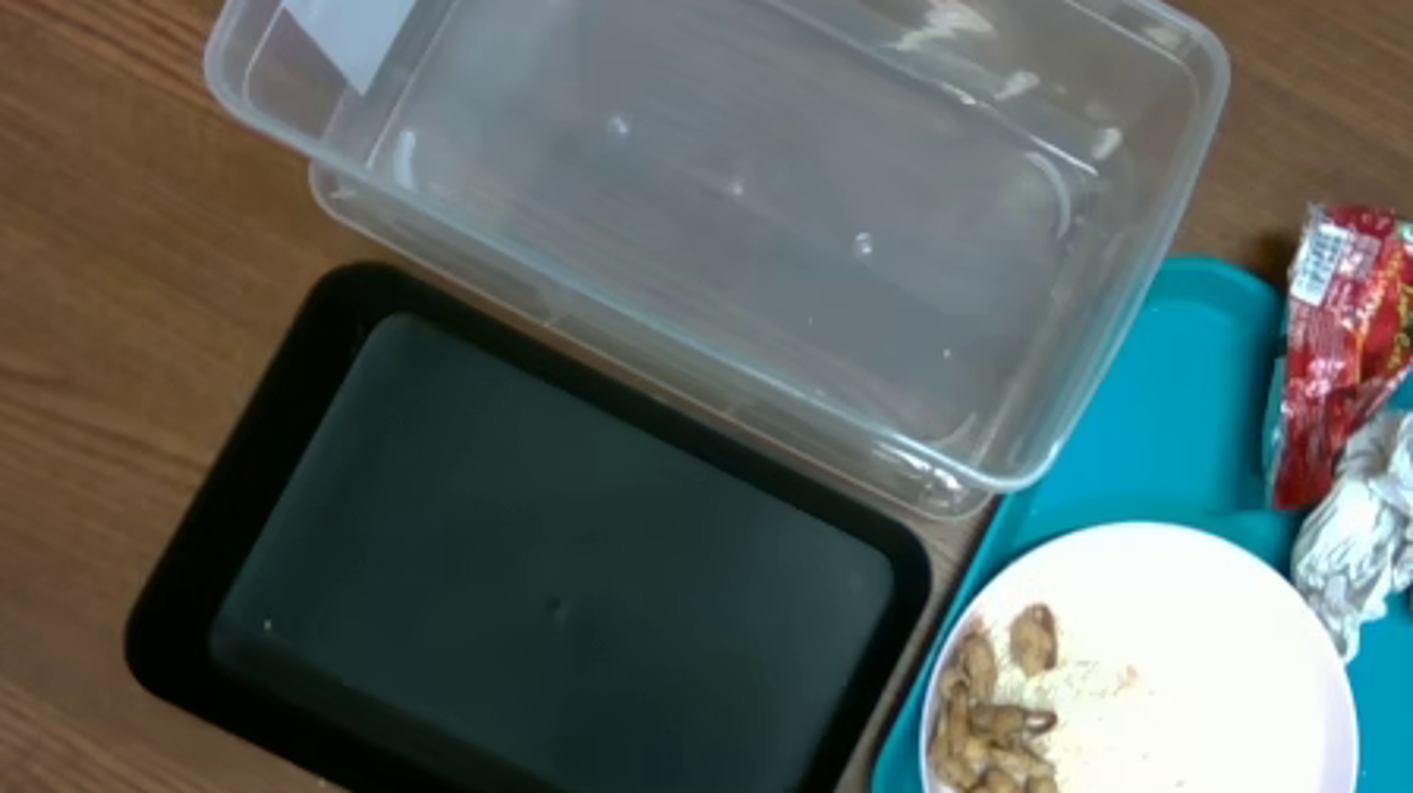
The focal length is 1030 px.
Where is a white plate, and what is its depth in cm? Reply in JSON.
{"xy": [1194, 662], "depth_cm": 44.2}
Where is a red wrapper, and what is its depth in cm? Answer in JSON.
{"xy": [1361, 328], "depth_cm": 42.5}
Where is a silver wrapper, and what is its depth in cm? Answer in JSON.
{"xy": [1376, 523], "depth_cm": 42.1}
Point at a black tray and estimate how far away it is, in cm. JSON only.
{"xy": [536, 612], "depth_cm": 42.9}
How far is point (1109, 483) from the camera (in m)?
0.449
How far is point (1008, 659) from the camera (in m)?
0.429
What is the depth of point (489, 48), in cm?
43.9
